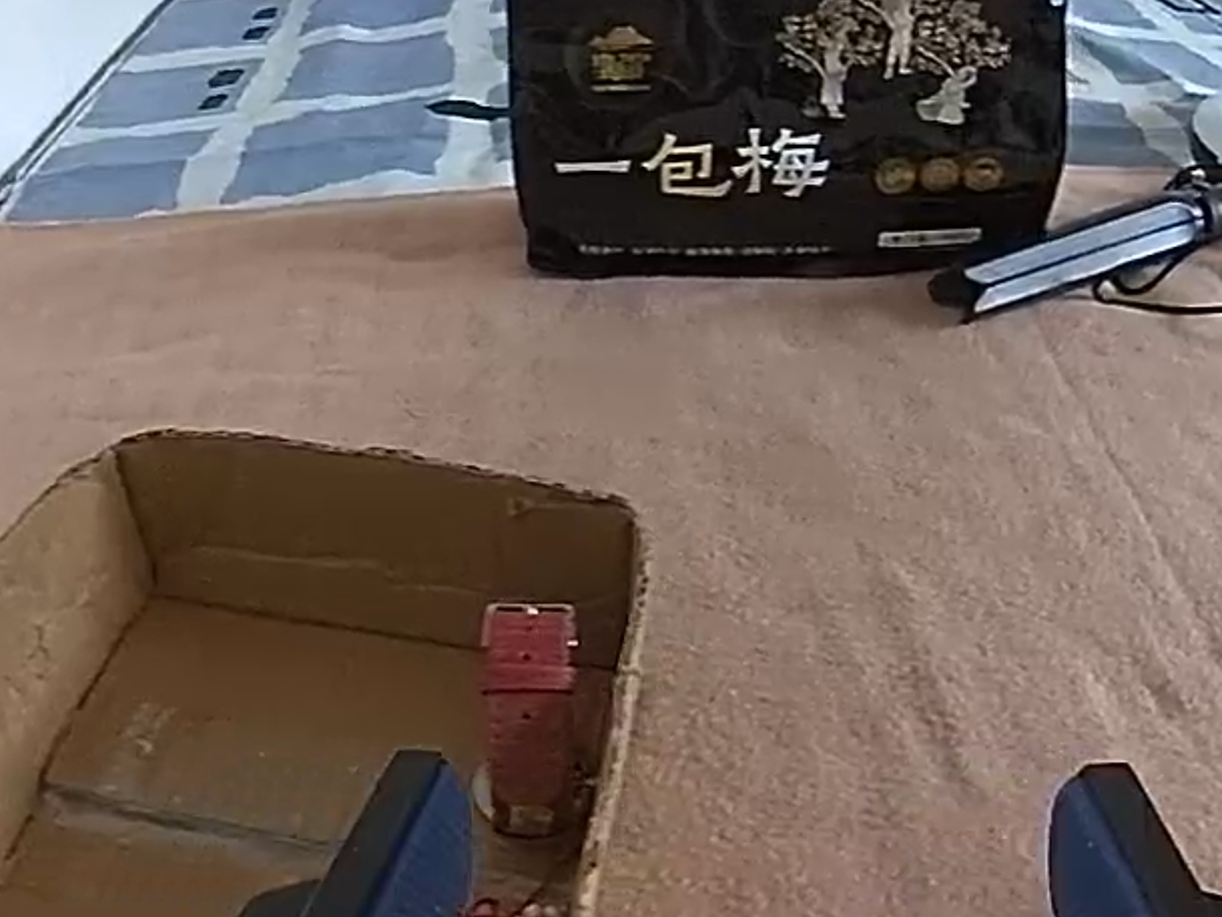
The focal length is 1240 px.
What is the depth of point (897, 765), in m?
0.33
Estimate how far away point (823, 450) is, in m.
0.44
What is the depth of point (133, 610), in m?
0.34
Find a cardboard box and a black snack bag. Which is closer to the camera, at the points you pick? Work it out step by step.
Cardboard box: pixel (139, 727), depth ≈ 30.9 cm
Black snack bag: pixel (719, 93), depth ≈ 49.6 cm
Compare the depths: 30.9 < 49.6
Closer: cardboard box
